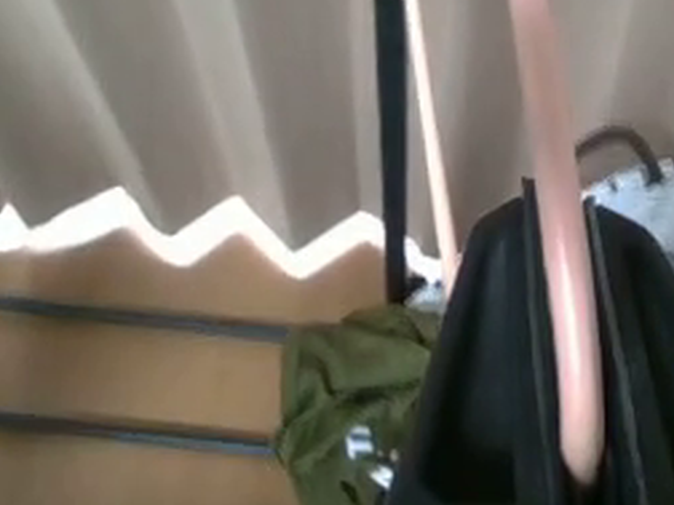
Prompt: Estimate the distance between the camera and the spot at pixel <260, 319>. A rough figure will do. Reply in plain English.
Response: In camera coordinates, the spot at pixel <260, 319> has a depth of 1.26 m.

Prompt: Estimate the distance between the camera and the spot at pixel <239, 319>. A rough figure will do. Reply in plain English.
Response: In camera coordinates, the spot at pixel <239, 319> has a depth of 1.26 m.

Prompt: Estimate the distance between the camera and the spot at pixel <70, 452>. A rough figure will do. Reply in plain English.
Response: In camera coordinates, the spot at pixel <70, 452> has a depth of 1.18 m.

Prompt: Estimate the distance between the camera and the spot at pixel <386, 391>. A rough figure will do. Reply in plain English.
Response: In camera coordinates, the spot at pixel <386, 391> has a depth of 0.67 m.

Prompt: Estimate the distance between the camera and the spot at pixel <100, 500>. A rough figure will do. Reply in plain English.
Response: In camera coordinates, the spot at pixel <100, 500> has a depth of 1.14 m.

